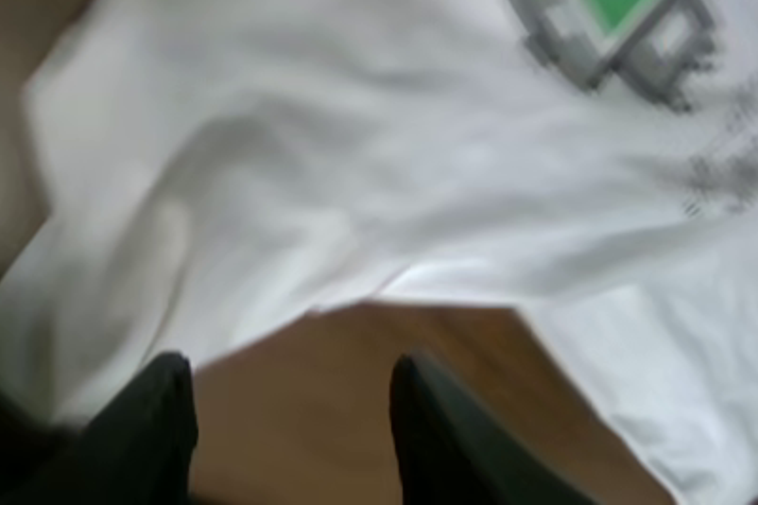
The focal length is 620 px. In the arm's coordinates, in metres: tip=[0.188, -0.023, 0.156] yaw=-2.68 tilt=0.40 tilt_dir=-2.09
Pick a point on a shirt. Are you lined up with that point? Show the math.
Shirt: at (403, 148)
Where the gripper would land: (151, 156)
Error right in the picture ≈ 0.113 m
Error up in the picture ≈ -0.002 m
Picture right, in the arm's axes = (cos(yaw), sin(yaw)) = (cos(-2.68), sin(-2.68)) = (-0.895, -0.445)
Picture up, in the arm's axes = (-sin(yaw), cos(yaw)) = (0.445, -0.895)
Move = error right × picture right + error up × picture up = 0.113 × (-0.895, -0.445) + (-0.002) × (0.445, -0.895) = (-0.102, -0.048) m
Goal = tip + move = (0.188, -0.023) + (-0.102, -0.048) = (0.086, -0.071) m
Distance to move = √((-0.102)² + (-0.048)²) = 0.113 m
Lined up (within 0.02 m)? 0.113 ≥ 0.02, so no
